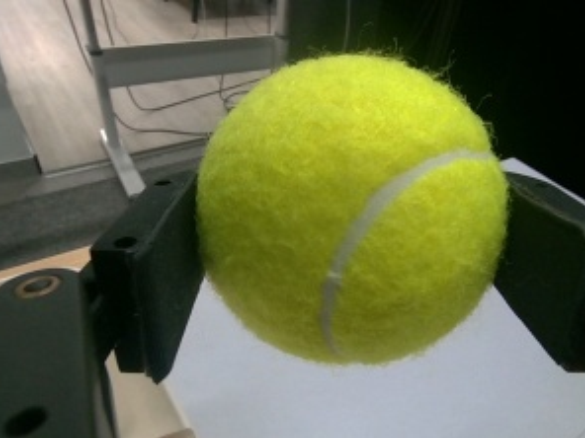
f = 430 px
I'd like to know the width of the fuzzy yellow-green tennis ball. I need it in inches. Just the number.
2.6
